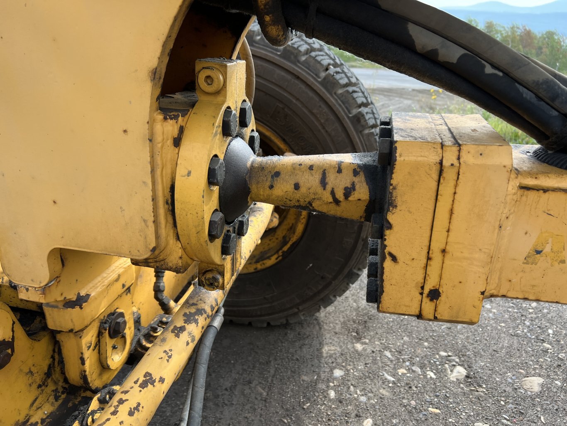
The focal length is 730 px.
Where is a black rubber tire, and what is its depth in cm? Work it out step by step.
Position in the image: (308, 127)
Edge pixels: (297, 320), (315, 41)
Size in the image = √((315 - 297)² + (320 - 41)²) = 280 px
True size ≈ 125.0 cm
Distance from the camera = focal length · true size / size in the image = 730 · 125.0 / 280 = 325.9 cm
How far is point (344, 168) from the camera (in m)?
2.122
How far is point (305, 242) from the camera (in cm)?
334.5
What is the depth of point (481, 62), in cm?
199.6
